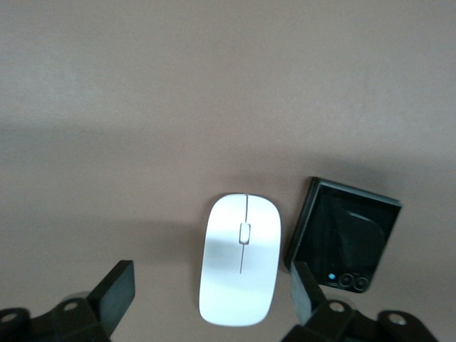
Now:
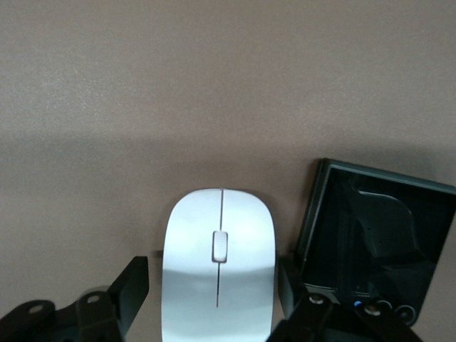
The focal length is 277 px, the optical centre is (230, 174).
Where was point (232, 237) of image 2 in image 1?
[253, 228]
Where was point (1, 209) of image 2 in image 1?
[85, 200]
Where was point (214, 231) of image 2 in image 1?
[241, 223]
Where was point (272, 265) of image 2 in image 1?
[278, 247]
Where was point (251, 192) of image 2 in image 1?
[265, 197]
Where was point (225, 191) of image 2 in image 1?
[249, 196]
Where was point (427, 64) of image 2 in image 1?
[388, 117]
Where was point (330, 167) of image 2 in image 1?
[319, 184]
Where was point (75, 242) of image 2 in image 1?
[137, 226]
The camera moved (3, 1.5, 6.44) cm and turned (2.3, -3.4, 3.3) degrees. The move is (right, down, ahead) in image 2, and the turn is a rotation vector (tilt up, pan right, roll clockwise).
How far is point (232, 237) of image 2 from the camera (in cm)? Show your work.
Match in image 1: (253, 228)
Lens distortion: small
Without the rotation = (253, 228) rotated by (-2.3, 3.4, -3.3) degrees = (273, 238)
Parallax in x = 273 - 232 = 41 px
Pixels from centre = 273 - 230 = 43 px
Depth = (focal length * move right - pixels from centre * move ahead) / parallax = (277 * 3 - 43 * 6.44) / 41 = (831 - 276.92) / 41 = 554.08 / 41 = 13.5 cm
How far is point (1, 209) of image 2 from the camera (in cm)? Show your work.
Match in image 1: (85, 200)
Lens distortion: small
Without the rotation = (85, 200) rotated by (-2.3, 3.4, -3.3) degrees = (107, 218)
Parallax in x = 107 - 1 = 106 px
Pixels from centre = 107 - 230 = -123 px
Depth = (focal length * move right - pixels from centre * move ahead) / parallax = (277 * 3 - (-123) * 6.44) / 106 = (831 - (-792.12)) / 106 = 1623.12 / 106 = 15.3 cm
